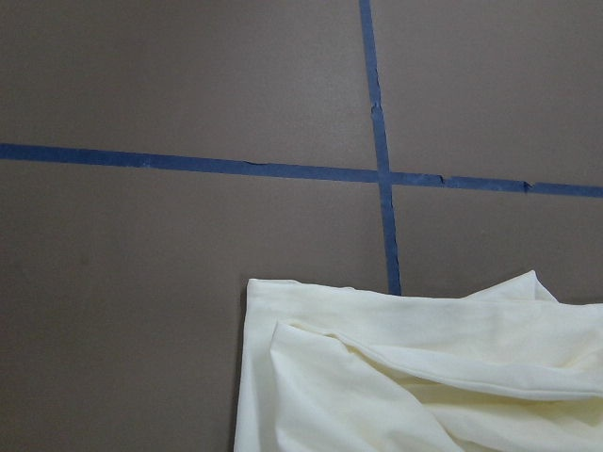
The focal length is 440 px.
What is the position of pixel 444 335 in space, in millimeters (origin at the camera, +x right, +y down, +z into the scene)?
(96, 73, 296)

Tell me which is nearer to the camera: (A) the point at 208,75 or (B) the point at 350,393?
(B) the point at 350,393

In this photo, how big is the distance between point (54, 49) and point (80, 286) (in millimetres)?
157

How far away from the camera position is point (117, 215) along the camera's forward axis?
0.873ft

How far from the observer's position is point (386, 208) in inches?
12.43

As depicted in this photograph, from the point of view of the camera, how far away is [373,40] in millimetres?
357

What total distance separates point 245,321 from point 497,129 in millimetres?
262

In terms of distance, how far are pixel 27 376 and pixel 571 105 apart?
1.528ft

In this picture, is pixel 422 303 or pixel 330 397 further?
pixel 422 303

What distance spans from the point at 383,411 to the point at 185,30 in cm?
28.7

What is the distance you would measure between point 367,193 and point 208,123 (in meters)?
0.12

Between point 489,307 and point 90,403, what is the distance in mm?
258

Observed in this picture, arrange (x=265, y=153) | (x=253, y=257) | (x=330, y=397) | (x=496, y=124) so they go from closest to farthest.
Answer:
(x=330, y=397), (x=253, y=257), (x=265, y=153), (x=496, y=124)

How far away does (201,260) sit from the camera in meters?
0.27

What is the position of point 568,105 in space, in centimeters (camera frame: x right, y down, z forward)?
(24.2, -11.2, 39.7)

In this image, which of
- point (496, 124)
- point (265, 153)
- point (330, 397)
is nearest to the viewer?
point (330, 397)

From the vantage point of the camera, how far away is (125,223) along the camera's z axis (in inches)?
10.47

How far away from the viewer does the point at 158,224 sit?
0.888 feet

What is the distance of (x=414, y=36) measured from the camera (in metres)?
0.37

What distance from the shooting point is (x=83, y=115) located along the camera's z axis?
0.28 meters

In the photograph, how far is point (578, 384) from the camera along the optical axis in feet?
0.93

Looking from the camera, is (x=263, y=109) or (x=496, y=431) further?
(x=263, y=109)

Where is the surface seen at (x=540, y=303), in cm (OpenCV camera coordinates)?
(17.4, 5.5, 31.9)
